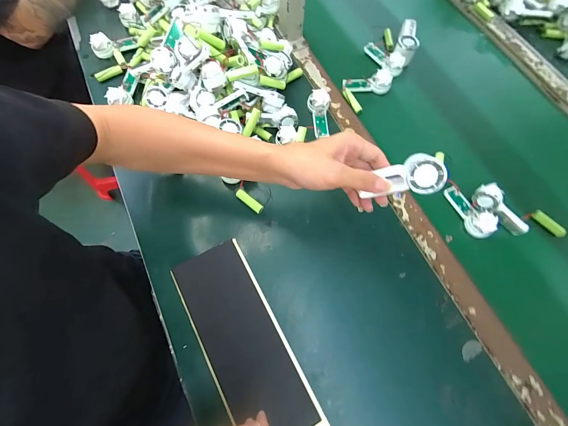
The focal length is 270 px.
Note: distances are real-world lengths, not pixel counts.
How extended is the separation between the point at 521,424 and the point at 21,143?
0.664m

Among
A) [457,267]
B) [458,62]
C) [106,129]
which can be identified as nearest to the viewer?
[106,129]

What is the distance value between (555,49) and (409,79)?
0.369 m

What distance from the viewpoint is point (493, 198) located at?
0.448 m

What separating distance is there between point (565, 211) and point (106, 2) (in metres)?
1.025

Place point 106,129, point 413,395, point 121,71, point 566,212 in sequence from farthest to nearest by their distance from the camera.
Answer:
point 121,71
point 566,212
point 413,395
point 106,129

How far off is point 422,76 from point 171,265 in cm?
60.9

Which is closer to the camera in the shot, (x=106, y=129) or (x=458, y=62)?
(x=106, y=129)

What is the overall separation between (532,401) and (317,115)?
0.539 m

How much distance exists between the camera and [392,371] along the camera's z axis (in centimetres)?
38.6

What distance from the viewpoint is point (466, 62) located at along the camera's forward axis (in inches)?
25.68

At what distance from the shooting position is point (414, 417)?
1.177ft

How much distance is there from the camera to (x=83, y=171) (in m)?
1.167

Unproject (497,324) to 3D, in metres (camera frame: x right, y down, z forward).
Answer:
(0.315, 0.165, 0.401)

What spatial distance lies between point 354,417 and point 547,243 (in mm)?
437

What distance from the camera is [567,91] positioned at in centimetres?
56.5

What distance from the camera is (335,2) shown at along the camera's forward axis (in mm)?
701

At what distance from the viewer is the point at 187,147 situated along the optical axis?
1.111 ft

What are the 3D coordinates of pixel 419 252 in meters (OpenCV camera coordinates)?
(0.219, 0.063, 0.440)

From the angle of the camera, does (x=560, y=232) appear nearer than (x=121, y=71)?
Yes

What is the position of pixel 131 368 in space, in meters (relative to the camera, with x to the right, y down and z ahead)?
(-0.220, 0.224, 0.391)

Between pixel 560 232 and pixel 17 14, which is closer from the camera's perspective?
pixel 560 232

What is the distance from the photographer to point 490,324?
0.401 m
